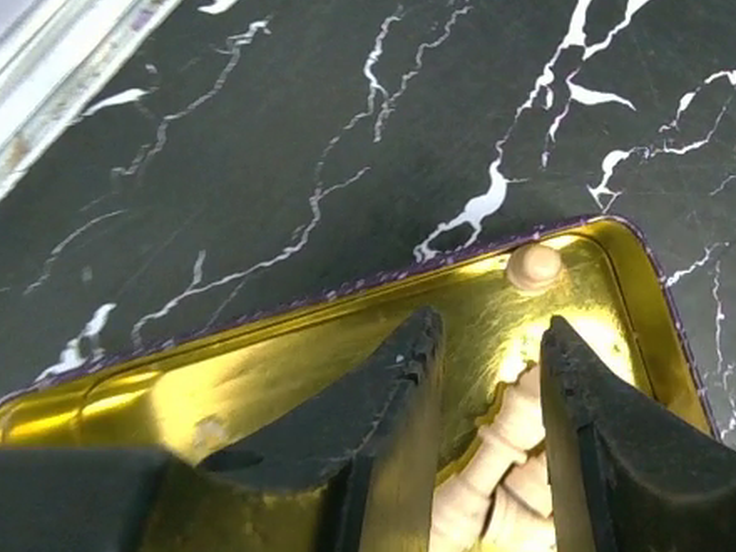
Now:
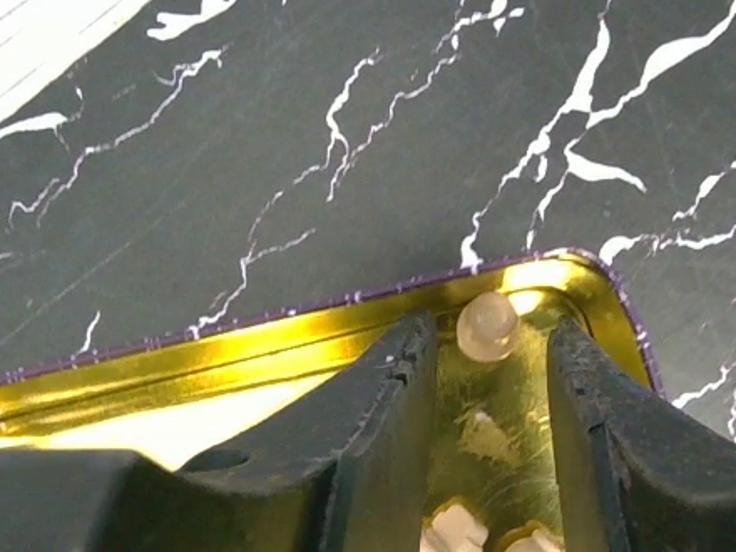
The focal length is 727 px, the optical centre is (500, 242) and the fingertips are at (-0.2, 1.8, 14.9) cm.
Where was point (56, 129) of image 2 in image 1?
[137, 101]
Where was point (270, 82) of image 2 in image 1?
[313, 44]
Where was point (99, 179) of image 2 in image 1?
[182, 142]
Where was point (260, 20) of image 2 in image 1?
out of view
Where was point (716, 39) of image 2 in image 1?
out of view
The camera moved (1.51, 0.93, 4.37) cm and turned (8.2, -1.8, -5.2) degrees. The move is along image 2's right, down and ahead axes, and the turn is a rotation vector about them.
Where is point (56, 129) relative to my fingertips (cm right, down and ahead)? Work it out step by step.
In image 1: (137, 101)
Lens distortion: small
With the camera's turn undone = (137, 101) rotated by (-8.2, 1.8, 5.2) degrees = (181, 178)
Disparity in x = 181 - 56 = 125 px
Pixels from centre = 181 - 500 = -319 px
Depth = (focal length * move right - pixels from centre * move ahead) / disparity = (727 * 1.51 - (-319) * 4.37) / 125 = (1097.77 - (-1394.03)) / 125 = 2491.8 / 125 = 19.9 cm
Right of the camera = (x - centre x) * depth / focal length = (56 - 500) * 19.9 / 727 = -12.2 cm
Down from the camera = (y - centre y) * depth / focal length = (129 - 242) * 19.9 / 727 = -3.1 cm
From the fingertips = (right, down, depth) - fingertips = (-12.2, -3.1, 19.9) - (-0.2, 1.8, 14.9) = (-12.0, -4.9, 5.0) cm
Between the fingers? no
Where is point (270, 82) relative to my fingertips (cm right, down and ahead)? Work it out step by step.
In image 1: (313, 44)
Lens distortion: small
With the camera's turn undone = (313, 44) rotated by (-8.2, 1.8, 5.2) degrees = (356, 139)
Disparity in x = 356 - 270 = 86 px
Pixels from centre = 356 - 500 = -144 px
Depth = (focal length * move right - pixels from centre * move ahead) / disparity = (727 * 1.51 - (-144) * 4.37) / 86 = (1097.77 - (-629.28)) / 86 = 1727.05 / 86 = 20.1 cm
Right of the camera = (x - centre x) * depth / focal length = (270 - 500) * 20.1 / 727 = -6.4 cm
Down from the camera = (y - centre y) * depth / focal length = (82 - 242) * 20.1 / 727 = -4.4 cm
From the fingertips = (right, down, depth) - fingertips = (-6.4, -4.4, 20.1) - (-0.2, 1.8, 14.9) = (-6.2, -6.2, 5.2) cm
Between the fingers? no
